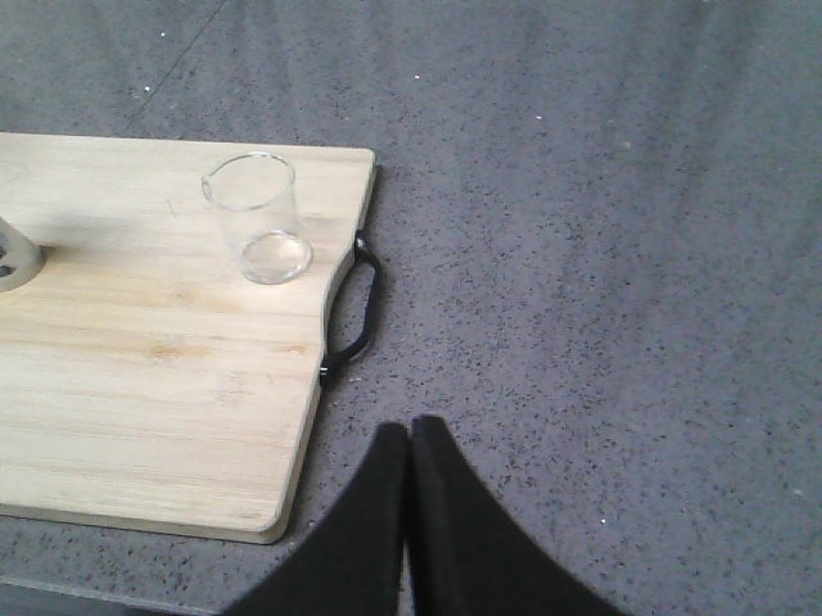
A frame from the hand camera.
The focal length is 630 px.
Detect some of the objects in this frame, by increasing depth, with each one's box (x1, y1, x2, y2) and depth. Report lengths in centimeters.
- wooden tray: [0, 133, 374, 543]; 32.0 cm
- white cylindrical object: [0, 218, 45, 291]; 36.8 cm
- clear glass cup: [202, 151, 312, 285]; 37.1 cm

